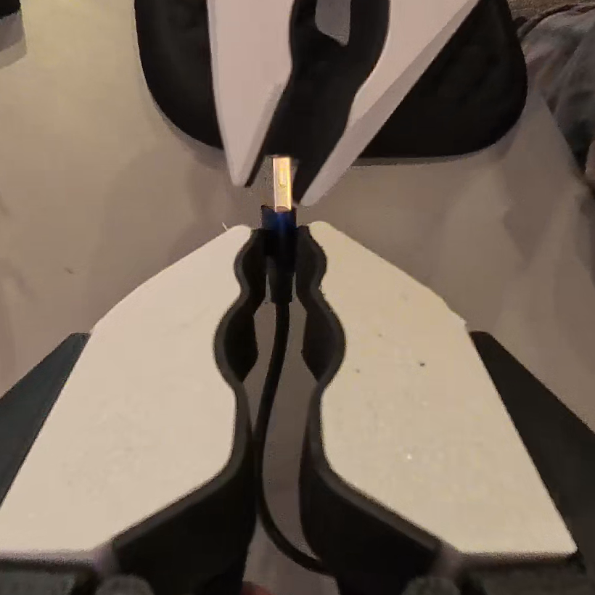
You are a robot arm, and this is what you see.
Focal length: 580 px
**which one is more distant point (263, 178) or point (144, 442)
(A) point (263, 178)
(B) point (144, 442)**
A

**How far does the camera sit from point (565, 140)?
(A) 0.634m
(B) 0.301m**
B

**In this picture, how far from the camera is point (197, 1)?
(A) 0.238m
(B) 0.045m
(C) 0.137m
(D) 0.079m**
A

